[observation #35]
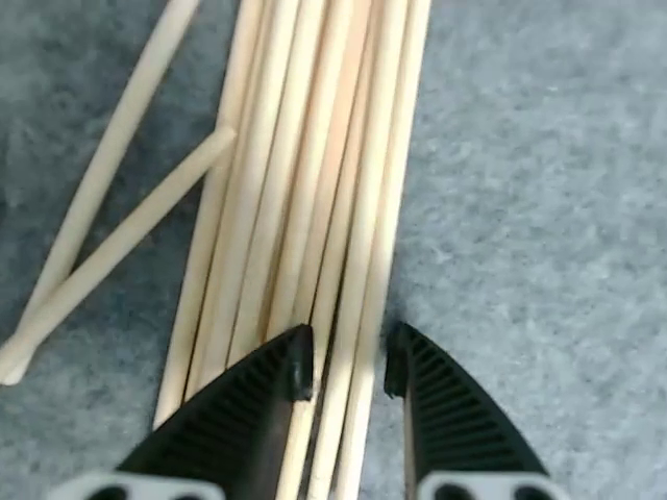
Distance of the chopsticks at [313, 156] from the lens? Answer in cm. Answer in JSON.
{"value_cm": 11.9}

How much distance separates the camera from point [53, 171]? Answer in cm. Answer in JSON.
{"value_cm": 11.8}

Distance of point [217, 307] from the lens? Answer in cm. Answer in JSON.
{"value_cm": 12.1}

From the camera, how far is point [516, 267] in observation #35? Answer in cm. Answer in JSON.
{"value_cm": 12.7}

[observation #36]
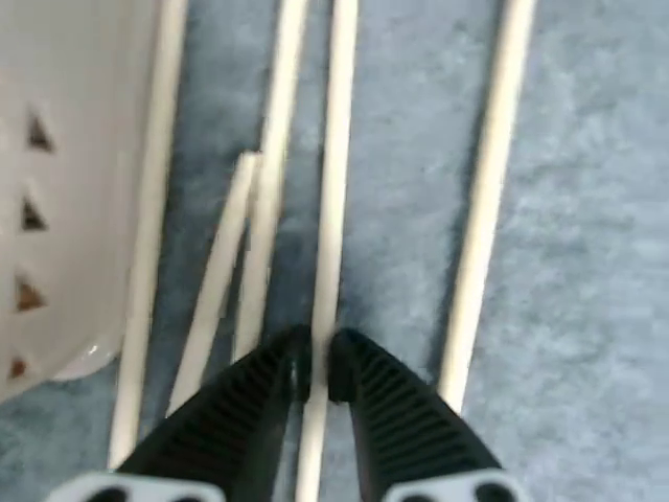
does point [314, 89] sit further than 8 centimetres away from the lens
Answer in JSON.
{"value": true}

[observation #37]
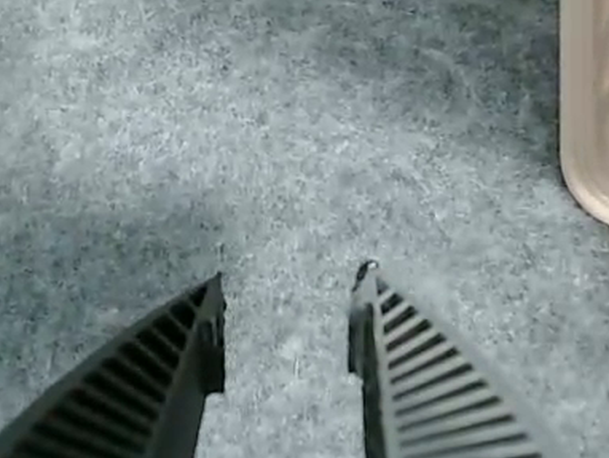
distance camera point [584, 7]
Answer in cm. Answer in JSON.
{"value_cm": 16.5}

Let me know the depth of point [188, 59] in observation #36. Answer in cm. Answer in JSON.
{"value_cm": 12.9}

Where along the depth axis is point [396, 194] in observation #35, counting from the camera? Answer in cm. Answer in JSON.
{"value_cm": 12.1}

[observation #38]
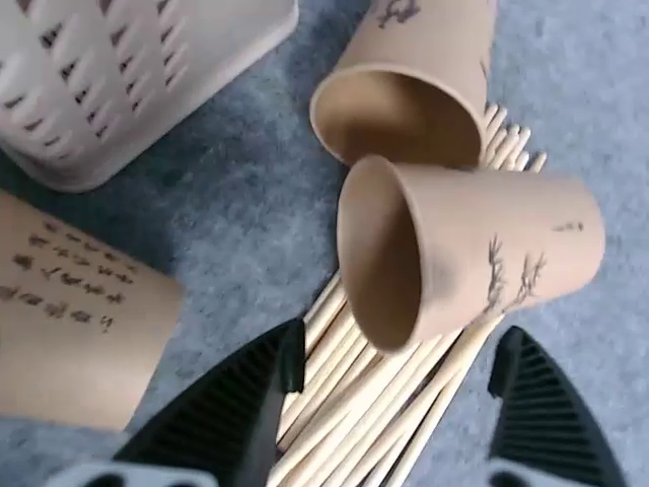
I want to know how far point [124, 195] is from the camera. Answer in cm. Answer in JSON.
{"value_cm": 19.0}

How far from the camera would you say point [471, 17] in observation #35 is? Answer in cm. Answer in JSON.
{"value_cm": 11.8}

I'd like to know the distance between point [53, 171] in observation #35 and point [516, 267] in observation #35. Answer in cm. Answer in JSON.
{"value_cm": 12.1}

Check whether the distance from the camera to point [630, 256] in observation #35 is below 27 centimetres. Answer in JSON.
{"value": true}

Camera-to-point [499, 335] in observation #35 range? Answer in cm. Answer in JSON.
{"value_cm": 12.9}

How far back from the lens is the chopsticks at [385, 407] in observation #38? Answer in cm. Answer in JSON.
{"value_cm": 21.6}

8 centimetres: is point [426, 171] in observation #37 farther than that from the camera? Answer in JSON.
{"value": true}

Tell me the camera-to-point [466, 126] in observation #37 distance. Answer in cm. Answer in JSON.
{"value_cm": 18.5}

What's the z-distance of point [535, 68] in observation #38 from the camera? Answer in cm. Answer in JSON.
{"value_cm": 26.4}

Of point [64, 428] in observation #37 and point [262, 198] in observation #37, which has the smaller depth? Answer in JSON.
{"value": "point [64, 428] in observation #37"}

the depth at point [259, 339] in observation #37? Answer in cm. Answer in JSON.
{"value_cm": 18.5}

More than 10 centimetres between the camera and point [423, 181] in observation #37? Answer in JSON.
{"value": true}

